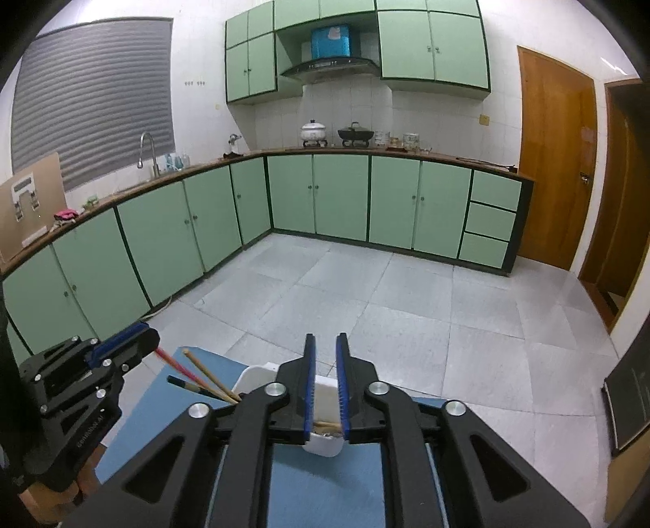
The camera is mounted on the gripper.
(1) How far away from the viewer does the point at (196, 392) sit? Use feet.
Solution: About 0.7 feet
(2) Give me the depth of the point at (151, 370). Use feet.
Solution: About 3.2 feet
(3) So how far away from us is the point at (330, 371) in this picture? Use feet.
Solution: About 3.4 feet
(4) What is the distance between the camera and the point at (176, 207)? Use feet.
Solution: About 4.3 feet
